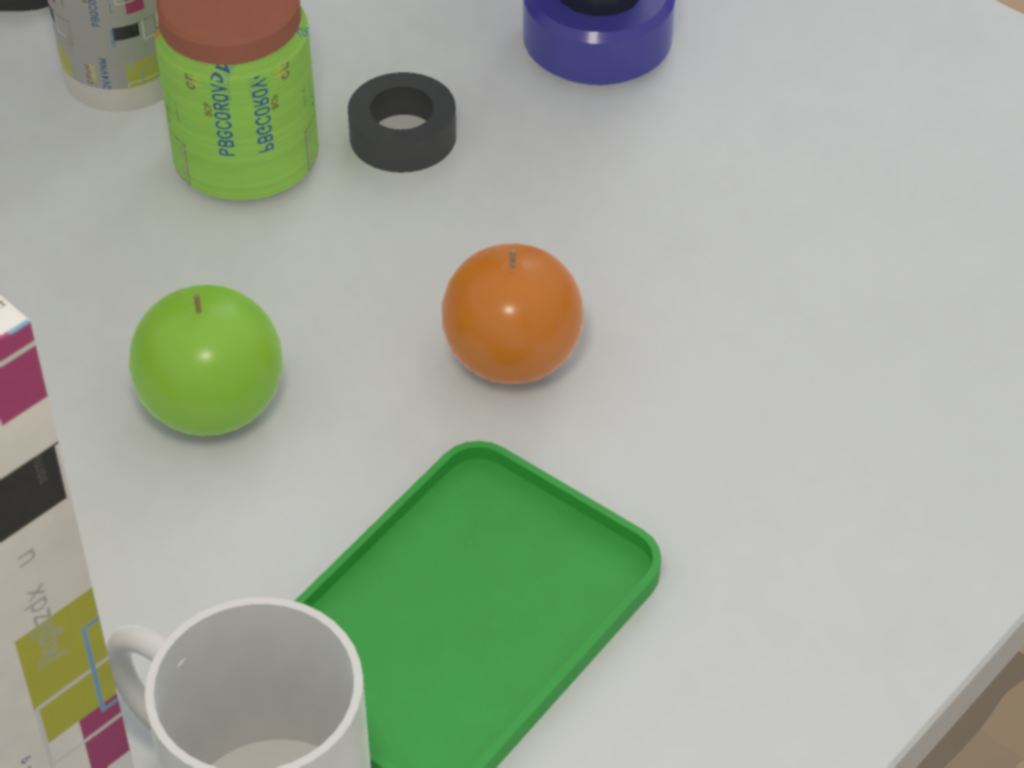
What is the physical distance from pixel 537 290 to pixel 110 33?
276 mm

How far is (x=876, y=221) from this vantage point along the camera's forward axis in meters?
1.10

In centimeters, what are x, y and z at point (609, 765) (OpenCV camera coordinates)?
(3.9, 15.1, 89.5)

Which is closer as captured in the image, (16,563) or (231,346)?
(16,563)

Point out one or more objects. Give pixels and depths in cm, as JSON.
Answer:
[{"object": "jar", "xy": [238, 94], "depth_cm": 105.0}, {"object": "tray", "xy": [480, 605], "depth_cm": 94.3}]

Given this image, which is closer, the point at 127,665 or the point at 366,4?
the point at 127,665

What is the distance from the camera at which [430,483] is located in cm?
98.1

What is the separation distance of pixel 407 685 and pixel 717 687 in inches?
4.96

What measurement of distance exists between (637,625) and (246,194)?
0.31m

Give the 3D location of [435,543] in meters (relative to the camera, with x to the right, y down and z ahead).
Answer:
(-0.033, 0.068, 0.964)

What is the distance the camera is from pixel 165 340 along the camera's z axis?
968mm

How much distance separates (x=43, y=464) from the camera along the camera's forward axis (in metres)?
0.68

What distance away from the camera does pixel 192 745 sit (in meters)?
0.87

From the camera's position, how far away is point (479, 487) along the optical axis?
98.5 centimetres

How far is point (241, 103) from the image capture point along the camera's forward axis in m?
1.05

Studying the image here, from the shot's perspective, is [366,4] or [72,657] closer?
[72,657]

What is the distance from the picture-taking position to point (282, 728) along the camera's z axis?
89.2cm

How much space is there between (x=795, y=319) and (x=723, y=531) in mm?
132
